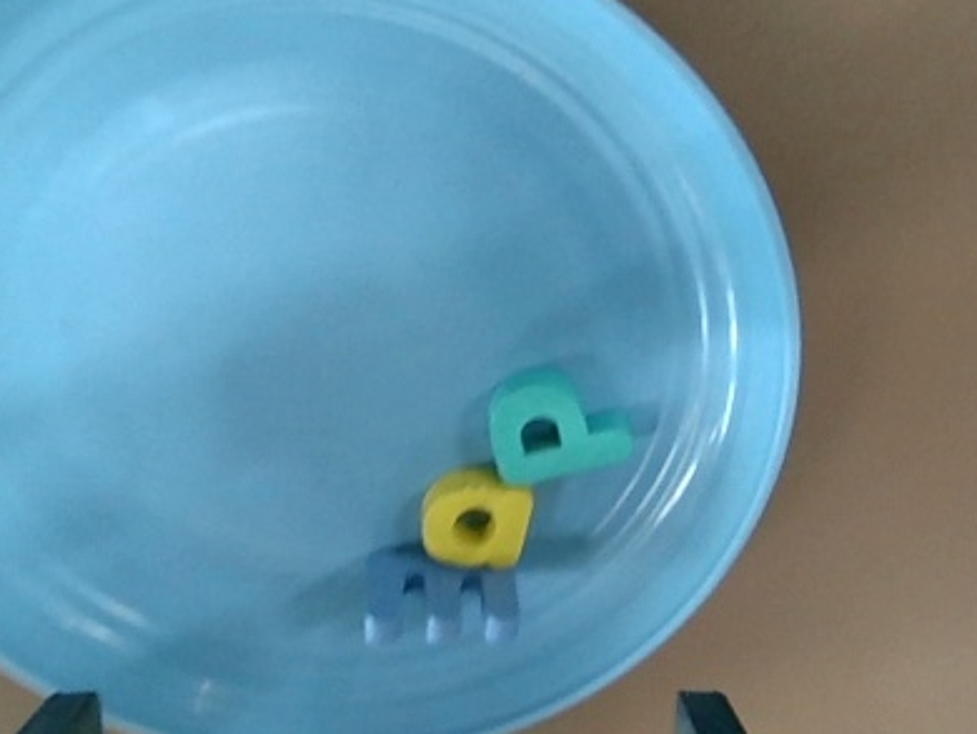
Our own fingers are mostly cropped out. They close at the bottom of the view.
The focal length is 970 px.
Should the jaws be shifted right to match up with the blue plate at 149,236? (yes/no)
no
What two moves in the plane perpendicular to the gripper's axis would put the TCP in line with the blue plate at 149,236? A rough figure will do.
left by 0.05 metres, up by 0.08 metres
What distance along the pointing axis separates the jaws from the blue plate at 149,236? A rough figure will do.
about 0.04 metres
